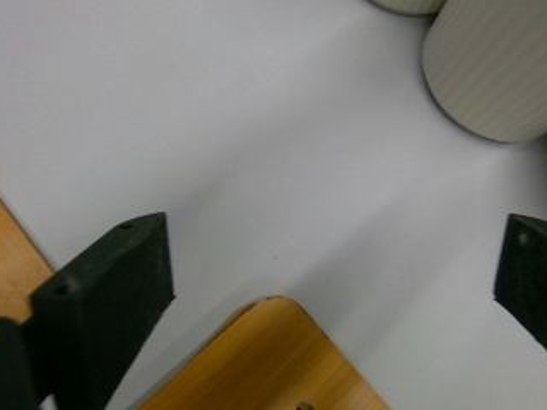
(1) Relative to the camera, is the spot at [164, 135] nearer than the wooden board located at [281, 359]?
Solution: no
(2) For this image, determine the depth of the mug located at [539, 70]. No need to be exact.
Solution: About 14 cm from the camera.
(3) What's the depth to the spot at [286, 169]? No need to be exact.
Solution: About 17 cm.
(4) How far from the camera would you say the spot at [105, 388] is? No need to be exact.
Solution: I'd estimate 7 cm.
(5) Straight-line distance, the mug located at [539, 70] to the wooden board located at [281, 359]? No need to be exact.
Solution: I'd say 15 cm.
(6) How far back from the lens is the spot at [363, 115]? No need to be exact.
Solution: Maybe 19 cm.
(7) Guess how far the spot at [464, 274] is from the lens. No need to be exact.
Solution: Somewhere near 17 cm.
